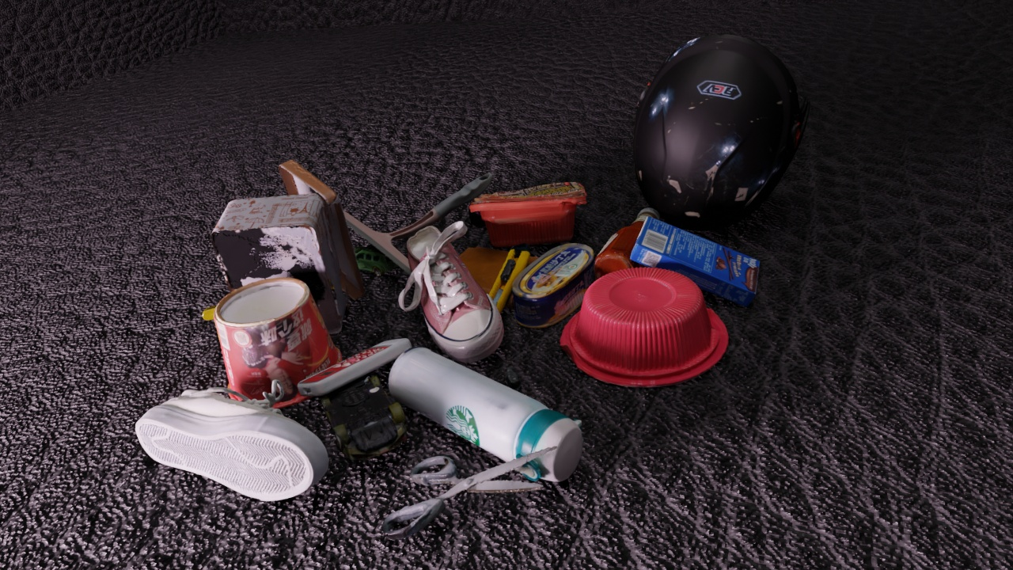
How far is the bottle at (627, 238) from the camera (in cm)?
101.0
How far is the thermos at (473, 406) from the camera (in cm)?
72.2
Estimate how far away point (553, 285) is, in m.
0.921
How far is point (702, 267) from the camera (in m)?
0.914
